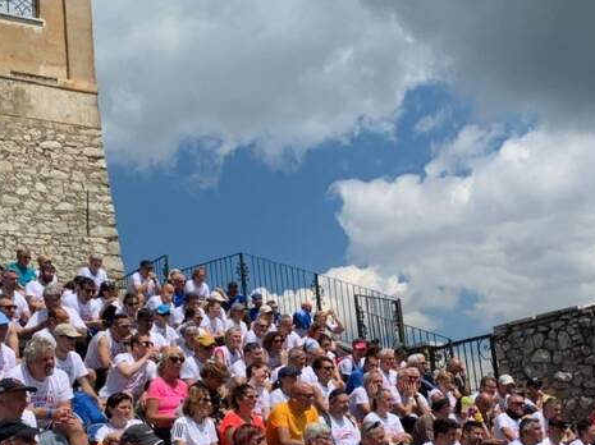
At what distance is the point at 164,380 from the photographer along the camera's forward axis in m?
8.33

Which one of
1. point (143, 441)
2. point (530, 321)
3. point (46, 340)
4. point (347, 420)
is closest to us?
point (143, 441)

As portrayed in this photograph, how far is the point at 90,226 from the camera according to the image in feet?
57.8

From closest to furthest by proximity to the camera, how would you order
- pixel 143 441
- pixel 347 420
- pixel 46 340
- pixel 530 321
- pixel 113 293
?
pixel 143 441 < pixel 46 340 < pixel 347 420 < pixel 113 293 < pixel 530 321

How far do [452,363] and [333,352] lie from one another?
262 centimetres

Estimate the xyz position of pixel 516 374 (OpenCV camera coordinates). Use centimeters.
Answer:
(385, 267, 1513)

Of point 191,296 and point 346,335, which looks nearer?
point 191,296

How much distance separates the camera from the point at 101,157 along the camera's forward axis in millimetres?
18071

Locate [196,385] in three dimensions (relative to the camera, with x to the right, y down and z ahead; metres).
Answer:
(-0.89, 1.44, 7.69)

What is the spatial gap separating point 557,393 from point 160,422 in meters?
8.59

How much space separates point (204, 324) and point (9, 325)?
3.54 m

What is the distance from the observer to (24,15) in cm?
1785

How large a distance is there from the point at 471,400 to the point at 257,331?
9.86 ft

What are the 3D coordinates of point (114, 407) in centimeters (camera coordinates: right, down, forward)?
(-149, 151, 714)

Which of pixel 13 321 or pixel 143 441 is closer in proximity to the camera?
pixel 143 441

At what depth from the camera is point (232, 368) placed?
32.5 ft

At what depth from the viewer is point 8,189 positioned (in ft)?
55.3

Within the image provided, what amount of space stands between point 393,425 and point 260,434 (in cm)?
268

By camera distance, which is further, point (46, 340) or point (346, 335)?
point (346, 335)

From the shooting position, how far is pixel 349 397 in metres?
9.86

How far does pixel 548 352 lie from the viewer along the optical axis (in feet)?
48.4

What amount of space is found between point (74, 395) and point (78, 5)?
12.4m

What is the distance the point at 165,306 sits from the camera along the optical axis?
11921mm
